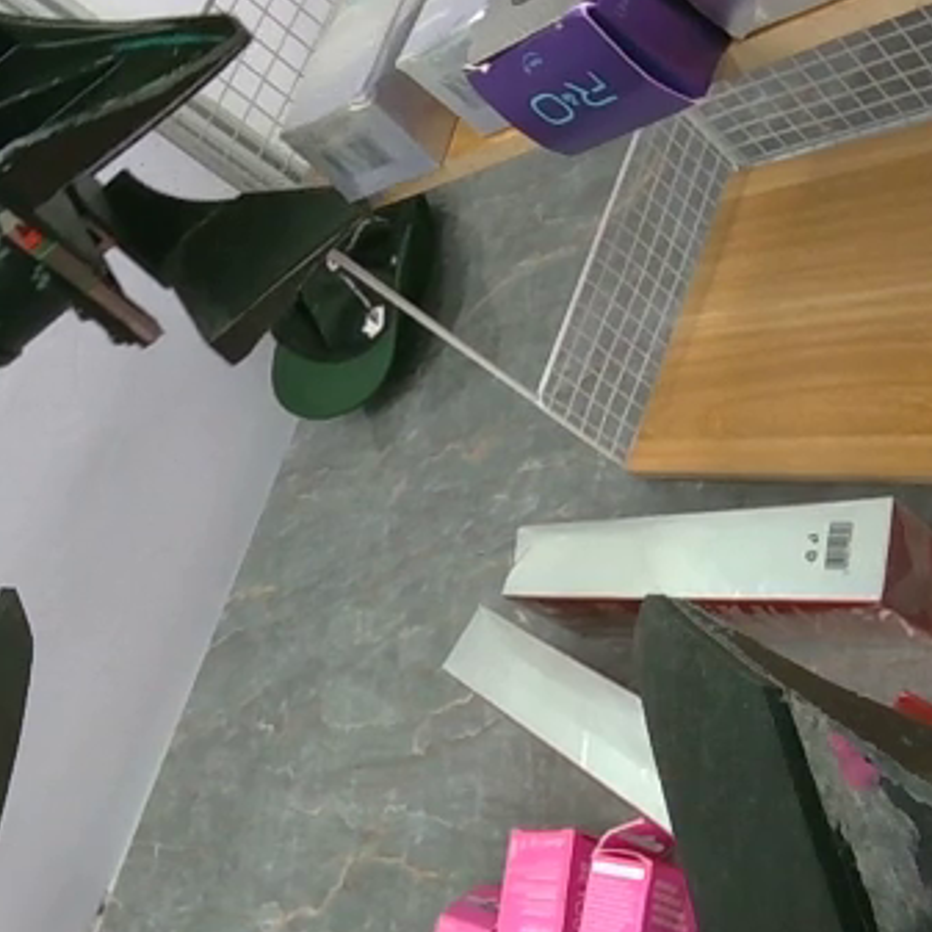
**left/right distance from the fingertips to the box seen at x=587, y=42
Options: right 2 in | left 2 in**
right 2 in

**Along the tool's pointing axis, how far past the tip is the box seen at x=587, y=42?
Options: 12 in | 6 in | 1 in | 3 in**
6 in

